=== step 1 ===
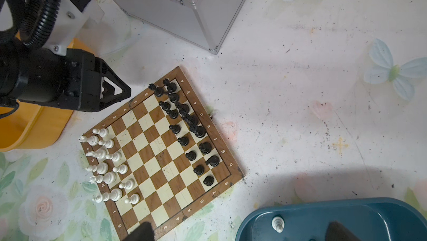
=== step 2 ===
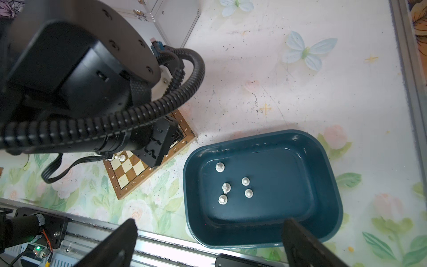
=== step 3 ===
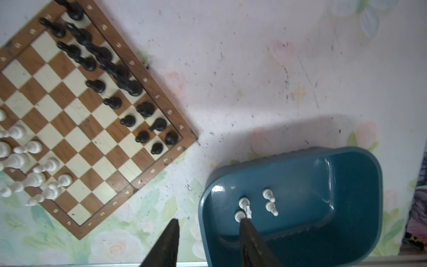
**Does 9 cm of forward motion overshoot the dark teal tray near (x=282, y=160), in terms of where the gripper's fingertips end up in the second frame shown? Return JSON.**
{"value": false}

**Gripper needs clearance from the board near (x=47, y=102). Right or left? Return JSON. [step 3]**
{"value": "right"}

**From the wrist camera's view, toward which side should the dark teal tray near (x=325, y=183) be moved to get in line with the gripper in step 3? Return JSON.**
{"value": "left"}

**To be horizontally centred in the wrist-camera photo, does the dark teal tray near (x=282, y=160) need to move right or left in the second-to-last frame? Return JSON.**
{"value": "left"}

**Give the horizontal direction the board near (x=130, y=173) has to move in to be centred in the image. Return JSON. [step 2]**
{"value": "right"}

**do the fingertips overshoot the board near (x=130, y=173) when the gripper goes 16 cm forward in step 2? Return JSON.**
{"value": false}

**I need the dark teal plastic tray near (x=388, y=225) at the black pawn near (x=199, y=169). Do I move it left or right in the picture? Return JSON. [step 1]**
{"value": "left"}

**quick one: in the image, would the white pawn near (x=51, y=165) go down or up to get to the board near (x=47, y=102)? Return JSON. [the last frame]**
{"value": "up"}

